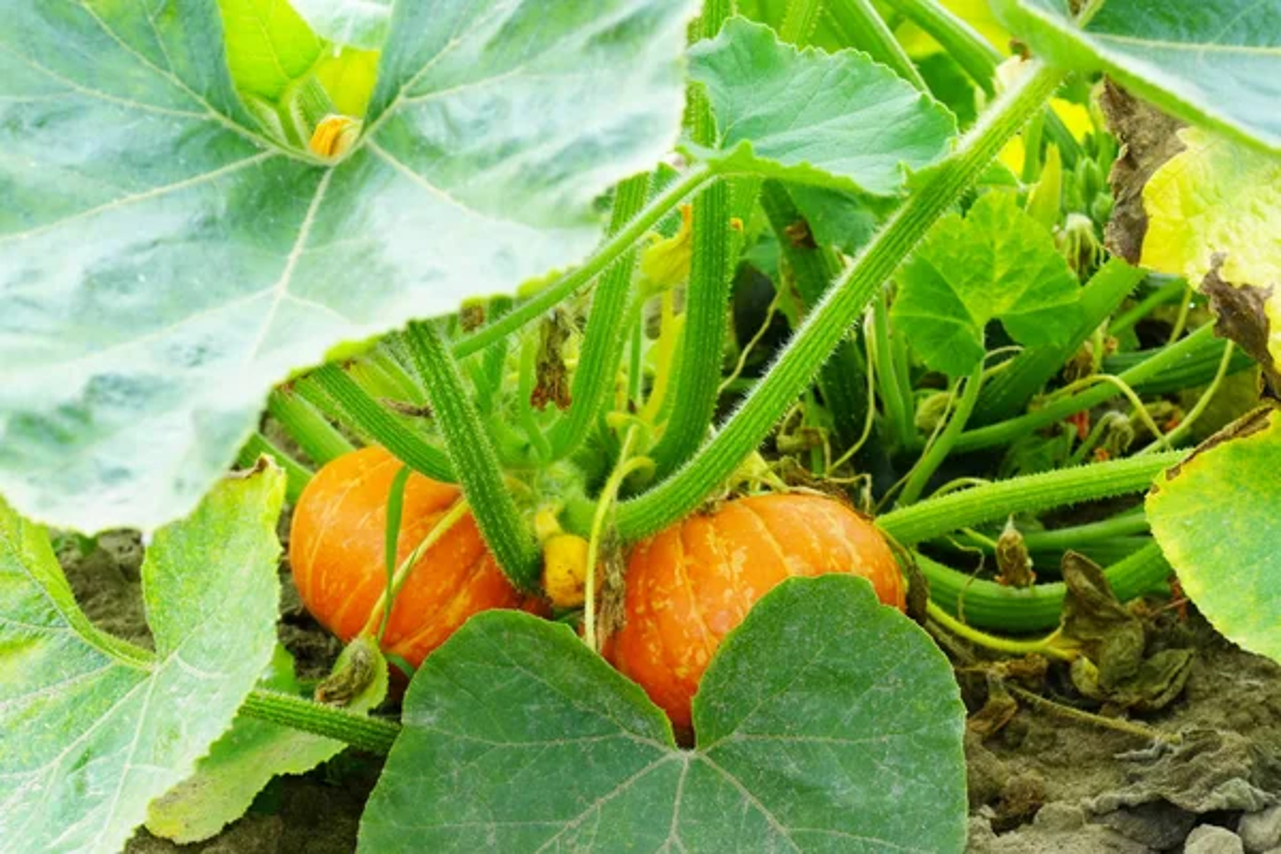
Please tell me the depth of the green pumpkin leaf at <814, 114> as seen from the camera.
1.43 meters.

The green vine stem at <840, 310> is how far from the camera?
1.47 meters.

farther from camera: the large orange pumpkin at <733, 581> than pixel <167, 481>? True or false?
True.

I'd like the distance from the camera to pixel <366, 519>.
1.63 meters.

